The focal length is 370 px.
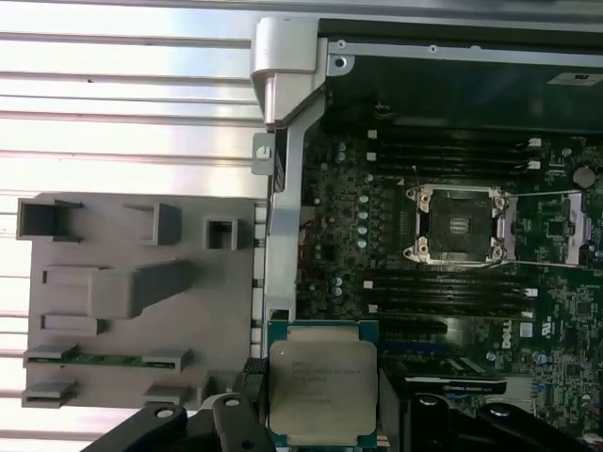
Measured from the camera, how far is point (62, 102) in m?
0.372

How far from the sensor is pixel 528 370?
34.9 cm

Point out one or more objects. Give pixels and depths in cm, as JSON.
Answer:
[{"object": "cpu", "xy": [323, 387], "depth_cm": 14.3}, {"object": "grey plastic tray", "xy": [122, 291], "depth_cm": 22.4}]

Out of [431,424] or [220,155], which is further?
[220,155]

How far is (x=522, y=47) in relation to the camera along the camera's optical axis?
0.662 ft

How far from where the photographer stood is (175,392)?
1.143ft

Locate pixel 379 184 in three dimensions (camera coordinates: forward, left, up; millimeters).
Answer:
(352, -73, 44)

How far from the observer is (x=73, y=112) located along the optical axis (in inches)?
14.61

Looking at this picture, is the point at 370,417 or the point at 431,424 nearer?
the point at 431,424

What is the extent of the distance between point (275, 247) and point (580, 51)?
0.650 feet

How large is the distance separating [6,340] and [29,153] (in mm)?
189

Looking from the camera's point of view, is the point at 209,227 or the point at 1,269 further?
the point at 1,269

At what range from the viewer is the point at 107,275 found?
0.224 meters

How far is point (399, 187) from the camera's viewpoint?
0.352 metres

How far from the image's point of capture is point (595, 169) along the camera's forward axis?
35.1 centimetres

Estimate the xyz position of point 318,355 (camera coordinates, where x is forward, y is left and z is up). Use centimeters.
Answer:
(14.4, -0.7, -4.8)

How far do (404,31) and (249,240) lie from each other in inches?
8.98

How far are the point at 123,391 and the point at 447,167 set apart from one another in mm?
379
